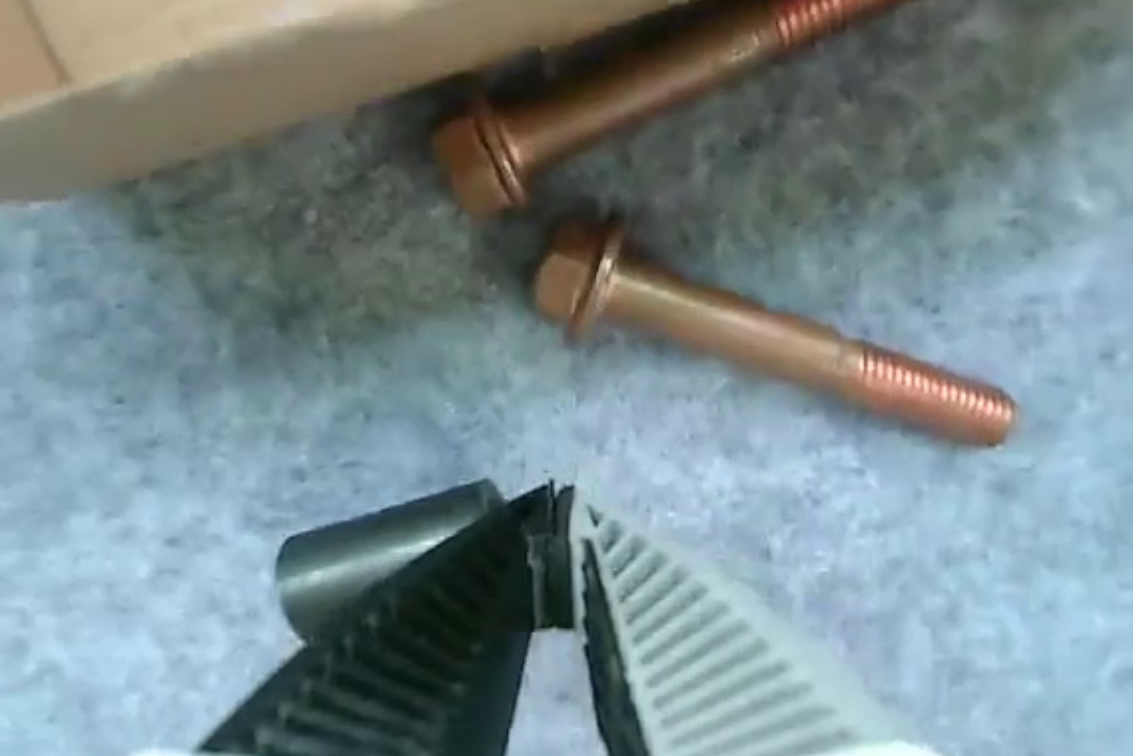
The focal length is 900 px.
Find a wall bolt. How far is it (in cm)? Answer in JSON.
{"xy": [705, 54], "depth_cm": 11.9}
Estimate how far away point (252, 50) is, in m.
0.07
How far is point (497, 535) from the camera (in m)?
0.12
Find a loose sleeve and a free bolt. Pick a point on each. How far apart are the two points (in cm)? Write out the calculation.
Loose sleeve: pixel (377, 555), depth ≈ 13.4 cm
Free bolt: pixel (770, 342), depth ≈ 13.1 cm
Gap across the image ≈ 6.6 cm
Depth gap = 13.4 - 13.1 = 0.3 cm
Total distance = sqrt(gap across the image^2 + depth gap^2) = sqrt(6.6^2 + 0.3^2) = 6.6 cm
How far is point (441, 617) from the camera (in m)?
0.10
